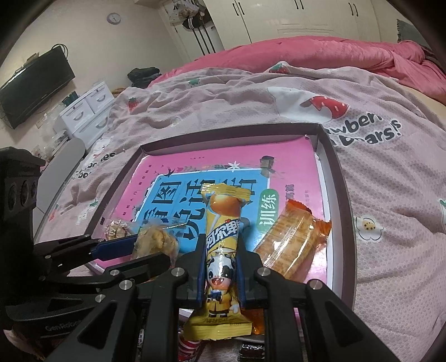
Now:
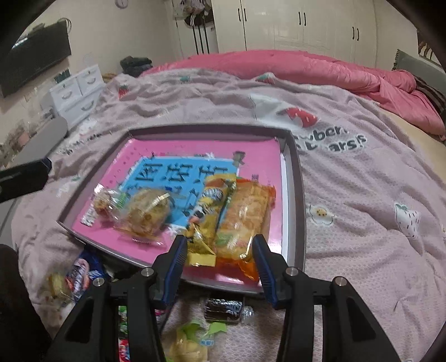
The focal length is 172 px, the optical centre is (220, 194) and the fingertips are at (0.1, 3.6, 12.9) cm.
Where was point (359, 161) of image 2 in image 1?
[399, 153]
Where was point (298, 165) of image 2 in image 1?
[339, 167]
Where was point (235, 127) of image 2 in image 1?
[258, 128]
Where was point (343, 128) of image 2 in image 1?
[376, 115]
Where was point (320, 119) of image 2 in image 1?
[350, 107]
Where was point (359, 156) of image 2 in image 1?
[398, 146]
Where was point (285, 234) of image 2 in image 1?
[329, 258]
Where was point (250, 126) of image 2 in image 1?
[274, 124]
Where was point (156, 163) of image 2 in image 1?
[174, 181]
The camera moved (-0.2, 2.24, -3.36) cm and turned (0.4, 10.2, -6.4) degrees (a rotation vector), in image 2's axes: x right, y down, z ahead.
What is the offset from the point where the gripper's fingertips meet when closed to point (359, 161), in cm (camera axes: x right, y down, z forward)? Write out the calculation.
Same point in image 1: (399, 153)
Lens distortion: too large to triangulate
Estimated depth: about 19.0 cm
Right of the camera: about 20.6 cm
Down from the camera: about -4.9 cm
From the fingertips = (right, down, depth) - fingertips = (20.6, -4.9, 19.0) - (0.1, 3.6, 12.9) = (20.5, -8.5, 6.1) cm
Would the fingertips close on that exact spot? no
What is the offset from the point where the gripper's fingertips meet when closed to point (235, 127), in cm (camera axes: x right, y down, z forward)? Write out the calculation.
Same point in image 1: (258, 128)
Lens distortion: small
With the camera's turn undone = (258, 128) rotated by (-0.4, -10.2, 6.4) degrees = (234, 134)
Shift in y = 134 - 127 = 7 px, too small to triangulate
Estimated depth: about 25.6 cm
Right of the camera: about 2.3 cm
Down from the camera: about -10.6 cm
From the fingertips = (right, down, depth) - fingertips = (2.3, -10.6, 25.6) - (0.1, 3.6, 12.9) = (2.2, -14.2, 12.7) cm
Would the fingertips close on that exact spot? no
